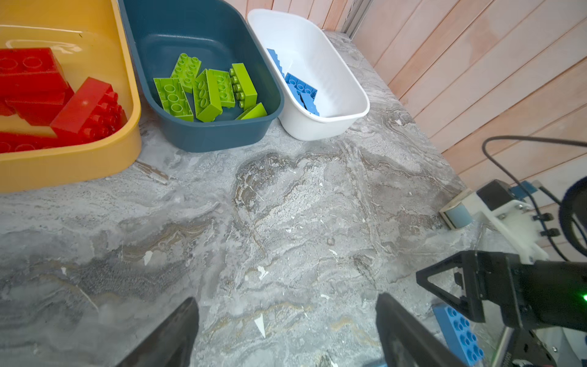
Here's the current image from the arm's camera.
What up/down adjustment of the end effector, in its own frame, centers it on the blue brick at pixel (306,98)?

2.2 inches up

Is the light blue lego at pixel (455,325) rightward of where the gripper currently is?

Yep

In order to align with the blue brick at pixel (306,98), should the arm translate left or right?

Right

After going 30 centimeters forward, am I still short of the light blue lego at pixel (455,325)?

Nope

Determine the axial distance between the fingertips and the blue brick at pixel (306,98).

12.4 inches

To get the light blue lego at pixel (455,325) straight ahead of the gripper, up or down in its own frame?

Down

